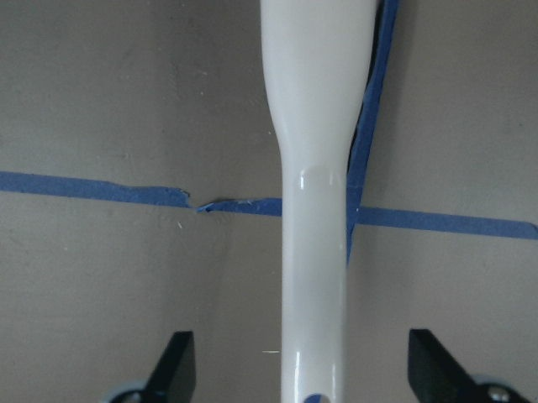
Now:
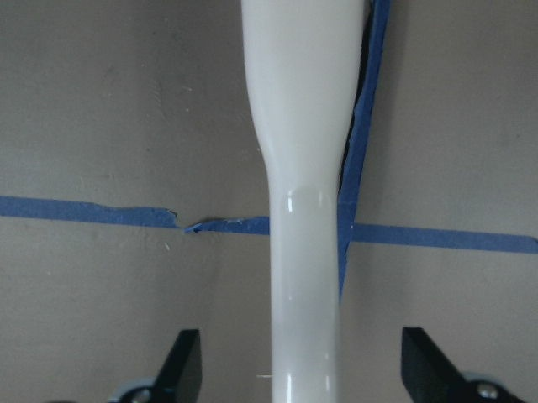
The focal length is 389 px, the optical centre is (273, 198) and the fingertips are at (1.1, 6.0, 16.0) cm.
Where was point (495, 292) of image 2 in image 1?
[494, 277]
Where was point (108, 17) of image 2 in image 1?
[127, 1]
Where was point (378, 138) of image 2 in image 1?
[385, 125]
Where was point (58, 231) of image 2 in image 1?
[75, 208]
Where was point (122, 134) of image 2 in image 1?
[138, 116]
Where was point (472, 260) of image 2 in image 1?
[472, 245]
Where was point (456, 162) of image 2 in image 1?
[459, 149]
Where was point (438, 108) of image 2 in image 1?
[443, 96]
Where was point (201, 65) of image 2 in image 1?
[216, 50]
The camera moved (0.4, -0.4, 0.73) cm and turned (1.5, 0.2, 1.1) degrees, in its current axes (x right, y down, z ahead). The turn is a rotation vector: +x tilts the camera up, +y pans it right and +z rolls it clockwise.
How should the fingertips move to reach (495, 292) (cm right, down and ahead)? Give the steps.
Match in image 1: (494, 277)
Lens distortion: small
Corrected for the turn = (494, 277) rotated by (-1.5, -0.2, -1.1) degrees = (495, 283)
Parallax in y = 283 - 292 = -9 px, too small to triangulate
Estimated depth ~ 21.3 cm
Right of the camera = (x - centre x) * depth / focal length = (495 - 273) * 21.3 / 389 = 12.2 cm
Down from the camera = (y - centre y) * depth / focal length = (292 - 198) * 21.3 / 389 = 5.1 cm
From the fingertips = (right, down, depth) - fingertips = (12.2, 5.1, 21.3) - (1.1, 6.0, 16.0) = (11.1, -0.9, 5.3) cm
Between the fingers? no
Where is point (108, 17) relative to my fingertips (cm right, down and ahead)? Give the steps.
Match in image 1: (127, 1)
Lens distortion: small
Corrected for the turn = (127, 1) rotated by (-1.5, -0.2, -1.1) degrees = (124, 16)
Parallax in x = 124 - 108 = 16 px
Pixels from centre = 124 - 273 = -149 px
Depth = (focal length * move right - pixels from centre * move ahead) / parallax = (389 * 0.4 - (-149) * 0.73) / 16 = (155.6 - (-108.77)) / 16 = 264.37 / 16 = 16.5 cm
Right of the camera = (x - centre x) * depth / focal length = (108 - 273) * 16.5 / 389 = -7.0 cm
Down from the camera = (y - centre y) * depth / focal length = (17 - 198) * 16.5 / 389 = -7.7 cm
From the fingertips = (right, down, depth) - fingertips = (-7.0, -7.7, 16.5) - (1.1, 6.0, 16.0) = (-8.1, -13.7, 0.5) cm
Between the fingers? no
